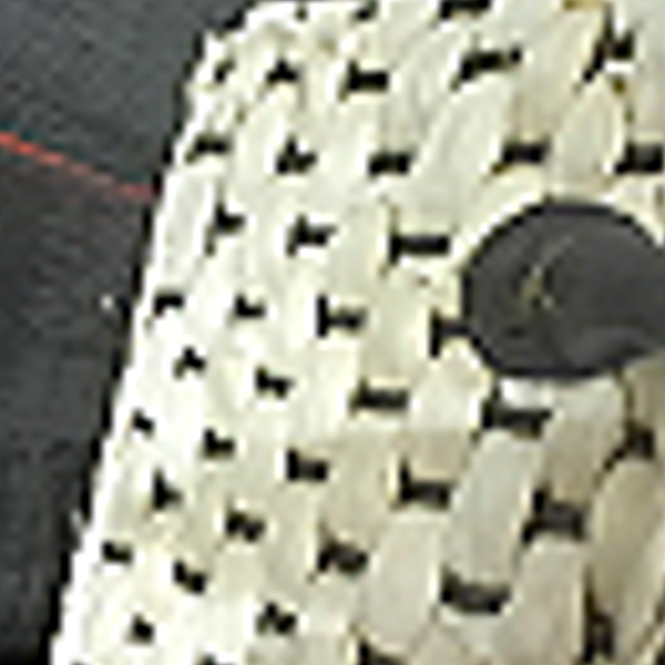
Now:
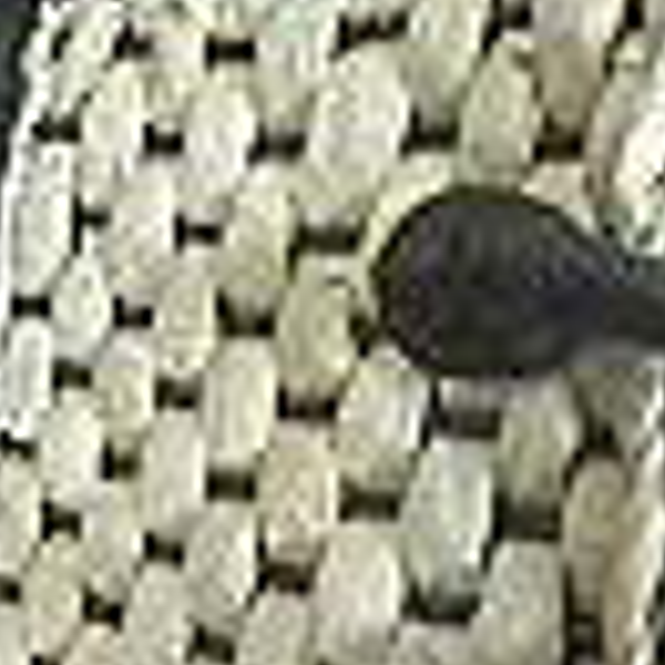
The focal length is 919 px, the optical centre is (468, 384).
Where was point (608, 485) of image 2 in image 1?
[639, 486]
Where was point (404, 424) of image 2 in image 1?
[463, 419]
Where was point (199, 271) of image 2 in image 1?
[309, 270]
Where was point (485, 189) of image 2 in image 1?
[567, 199]
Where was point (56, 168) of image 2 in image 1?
[206, 178]
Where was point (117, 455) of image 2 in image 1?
[219, 435]
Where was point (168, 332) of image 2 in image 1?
[278, 324]
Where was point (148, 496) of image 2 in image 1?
[239, 474]
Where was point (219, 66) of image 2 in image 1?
[356, 93]
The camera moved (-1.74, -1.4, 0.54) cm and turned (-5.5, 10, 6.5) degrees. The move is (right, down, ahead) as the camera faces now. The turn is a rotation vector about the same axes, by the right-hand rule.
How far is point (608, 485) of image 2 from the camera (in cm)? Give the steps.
Same point in image 1: (639, 486)
Lens distortion: small
With the camera's turn undone = (639, 486) rotated by (5.5, -10, -6.5) degrees = (482, 386)
Disparity in x = 482 - 608 = -126 px
Pixels from centre = 482 - 468 = 14 px
Depth = (focal length * move right - pixels from centre * move ahead) / disparity = (919 * (-1.74) - 14 * 0.54) / (-126) = (-1599.06 - 7.56) / (-126) = -1606.62 / (-126) = 12.8 cm
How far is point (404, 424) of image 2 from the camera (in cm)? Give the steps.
Same point in image 1: (463, 419)
Lens distortion: small
With the camera's turn undone = (463, 419) rotated by (5.5, -10, -6.5) degrees = (300, 340)
Disparity in x = 300 - 404 = -104 px
Pixels from centre = 300 - 468 = -168 px
Depth = (focal length * move right - pixels from centre * move ahead) / disparity = (919 * (-1.74) - (-168) * 0.54) / (-104) = (-1599.06 - (-90.72)) / (-104) = -1508.34 / (-104) = 14.5 cm
